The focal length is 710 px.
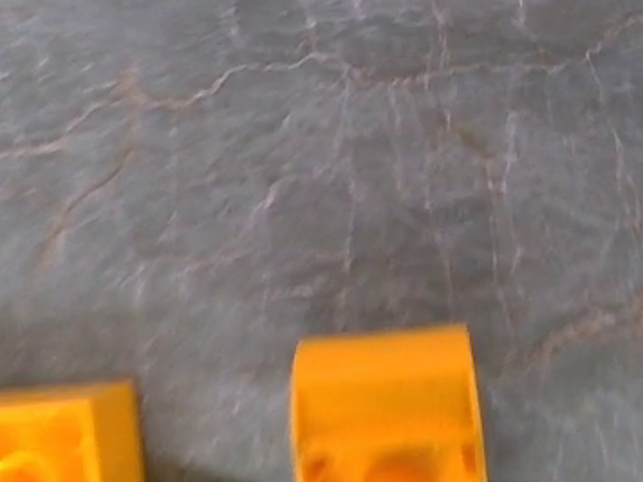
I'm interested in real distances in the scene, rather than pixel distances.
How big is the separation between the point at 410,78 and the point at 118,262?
70 millimetres

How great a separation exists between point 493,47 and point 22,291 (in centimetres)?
10.8

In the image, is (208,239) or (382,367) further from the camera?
(208,239)

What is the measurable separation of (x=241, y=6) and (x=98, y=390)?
0.264ft

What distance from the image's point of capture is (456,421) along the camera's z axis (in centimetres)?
11.6

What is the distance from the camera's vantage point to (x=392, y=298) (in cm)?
13.8

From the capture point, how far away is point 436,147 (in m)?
0.137

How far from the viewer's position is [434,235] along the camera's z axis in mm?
137

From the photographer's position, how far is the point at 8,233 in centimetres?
14.9

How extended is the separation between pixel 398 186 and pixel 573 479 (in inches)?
2.60

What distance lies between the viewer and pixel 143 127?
0.146 metres

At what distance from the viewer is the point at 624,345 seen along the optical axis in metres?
0.132

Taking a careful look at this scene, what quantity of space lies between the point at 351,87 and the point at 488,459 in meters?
0.078

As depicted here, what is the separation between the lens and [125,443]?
0.442 feet

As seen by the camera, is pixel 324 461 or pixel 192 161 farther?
pixel 192 161

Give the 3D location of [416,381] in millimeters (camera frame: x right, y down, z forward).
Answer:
(16, 24, 119)

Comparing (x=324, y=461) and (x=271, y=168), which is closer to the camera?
(x=324, y=461)

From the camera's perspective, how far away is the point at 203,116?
0.472 ft

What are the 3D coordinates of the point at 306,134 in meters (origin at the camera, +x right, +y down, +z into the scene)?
(-0.003, -0.021, 0.141)

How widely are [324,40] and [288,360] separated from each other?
6.4cm

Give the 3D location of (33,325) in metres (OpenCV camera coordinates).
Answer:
(-0.060, 0.018, 0.148)
